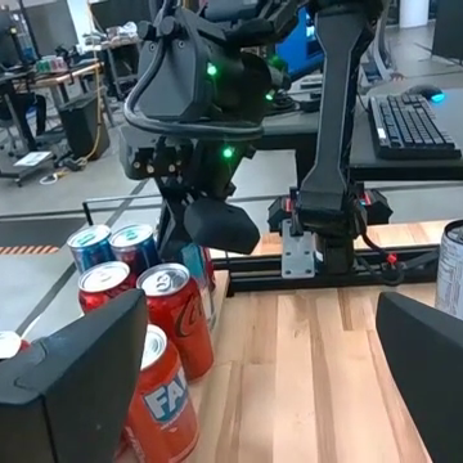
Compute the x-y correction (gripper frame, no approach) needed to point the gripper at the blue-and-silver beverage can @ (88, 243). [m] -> 0.172 to the left, 0.121 down
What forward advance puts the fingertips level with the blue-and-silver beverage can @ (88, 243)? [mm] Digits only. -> 360
